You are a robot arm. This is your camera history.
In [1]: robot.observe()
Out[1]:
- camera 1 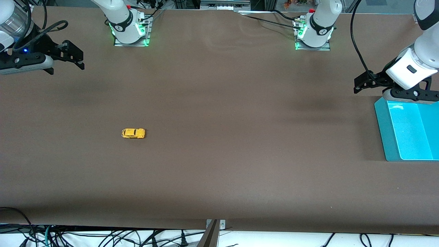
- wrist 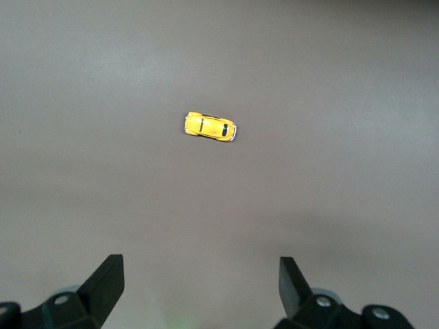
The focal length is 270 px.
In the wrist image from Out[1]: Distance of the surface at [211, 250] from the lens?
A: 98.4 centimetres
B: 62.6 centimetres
B
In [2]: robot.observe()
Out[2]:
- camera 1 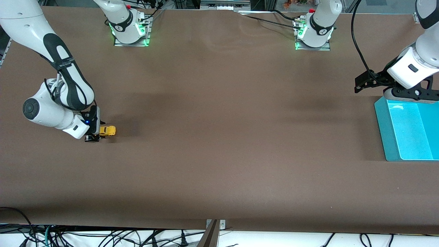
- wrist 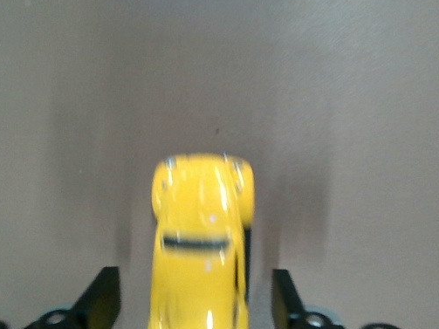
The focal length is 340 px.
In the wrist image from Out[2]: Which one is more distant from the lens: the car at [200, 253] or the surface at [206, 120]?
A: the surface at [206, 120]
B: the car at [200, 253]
A
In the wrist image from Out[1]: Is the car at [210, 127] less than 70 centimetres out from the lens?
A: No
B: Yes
B
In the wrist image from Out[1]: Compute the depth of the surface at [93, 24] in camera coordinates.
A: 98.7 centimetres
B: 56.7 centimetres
B
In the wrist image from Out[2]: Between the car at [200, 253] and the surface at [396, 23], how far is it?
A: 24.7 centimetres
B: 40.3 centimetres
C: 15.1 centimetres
C
